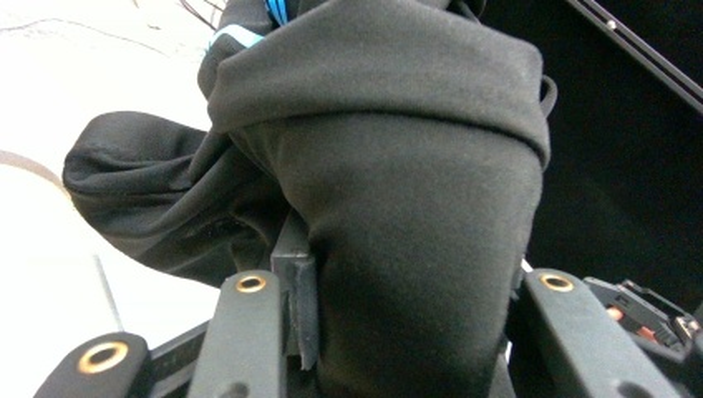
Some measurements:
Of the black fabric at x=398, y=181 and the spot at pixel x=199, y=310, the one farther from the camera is the spot at pixel x=199, y=310.
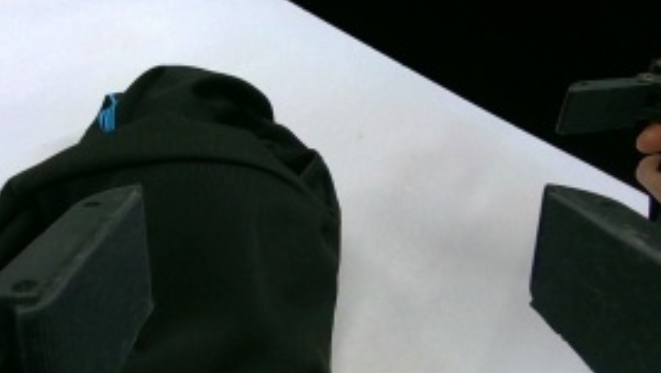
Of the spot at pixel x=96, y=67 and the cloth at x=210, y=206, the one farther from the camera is the spot at pixel x=96, y=67.
